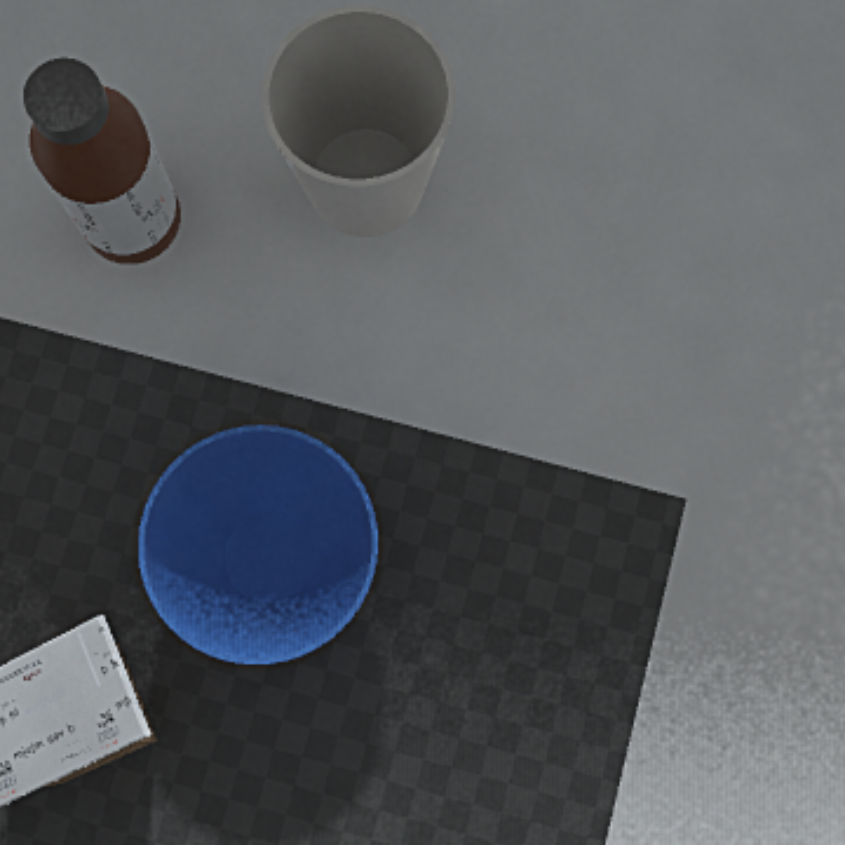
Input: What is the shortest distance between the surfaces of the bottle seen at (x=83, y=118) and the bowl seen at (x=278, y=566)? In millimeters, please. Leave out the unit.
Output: 102
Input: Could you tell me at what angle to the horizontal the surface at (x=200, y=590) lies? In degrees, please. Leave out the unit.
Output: 49
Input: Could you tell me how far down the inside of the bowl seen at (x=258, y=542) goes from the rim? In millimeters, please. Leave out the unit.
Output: 50
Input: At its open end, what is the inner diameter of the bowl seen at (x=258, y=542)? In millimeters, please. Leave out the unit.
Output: 95
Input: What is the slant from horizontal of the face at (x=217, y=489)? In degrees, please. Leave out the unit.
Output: 52
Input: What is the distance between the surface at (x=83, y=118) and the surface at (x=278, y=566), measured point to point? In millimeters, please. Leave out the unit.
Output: 215
